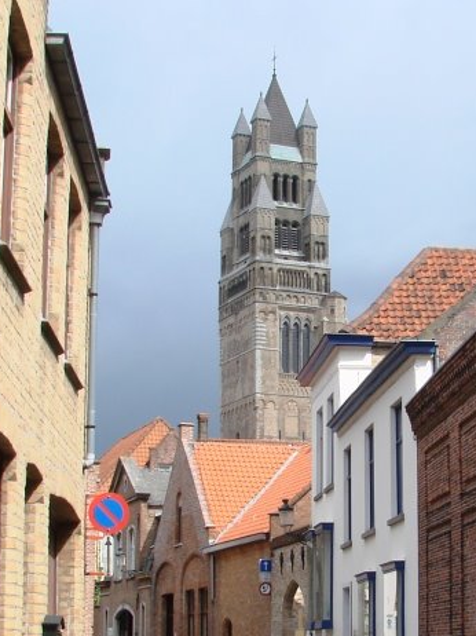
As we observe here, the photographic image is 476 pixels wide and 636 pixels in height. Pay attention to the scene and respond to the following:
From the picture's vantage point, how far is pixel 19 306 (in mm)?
10175

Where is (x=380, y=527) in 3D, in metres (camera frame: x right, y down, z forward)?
(2.76, 4.07, 26.99)

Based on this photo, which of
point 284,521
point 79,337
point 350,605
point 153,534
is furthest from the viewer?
point 153,534

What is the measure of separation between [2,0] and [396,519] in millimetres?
17566

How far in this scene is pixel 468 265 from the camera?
30.1 m

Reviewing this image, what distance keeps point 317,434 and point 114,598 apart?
3319 centimetres

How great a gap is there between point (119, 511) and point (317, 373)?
15.6 meters

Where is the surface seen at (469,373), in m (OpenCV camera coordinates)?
(3.37, 0.81, 20.29)

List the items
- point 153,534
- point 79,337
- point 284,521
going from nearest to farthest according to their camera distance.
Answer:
point 79,337
point 284,521
point 153,534

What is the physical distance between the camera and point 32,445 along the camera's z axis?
425 inches

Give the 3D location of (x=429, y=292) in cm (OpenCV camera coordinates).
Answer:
(399, -53, 2913)

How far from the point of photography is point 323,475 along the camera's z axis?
3295 centimetres

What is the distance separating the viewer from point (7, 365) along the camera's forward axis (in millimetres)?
9622

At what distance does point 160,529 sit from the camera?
178 feet

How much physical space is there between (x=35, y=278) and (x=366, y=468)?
18312 millimetres

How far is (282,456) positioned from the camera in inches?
1998

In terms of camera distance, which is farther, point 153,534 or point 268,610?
point 153,534

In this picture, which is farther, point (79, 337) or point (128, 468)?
point (128, 468)

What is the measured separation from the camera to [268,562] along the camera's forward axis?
38474mm

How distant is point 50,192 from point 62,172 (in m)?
0.25

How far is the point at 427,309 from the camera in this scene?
28.6 metres

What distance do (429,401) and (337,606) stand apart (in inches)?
365
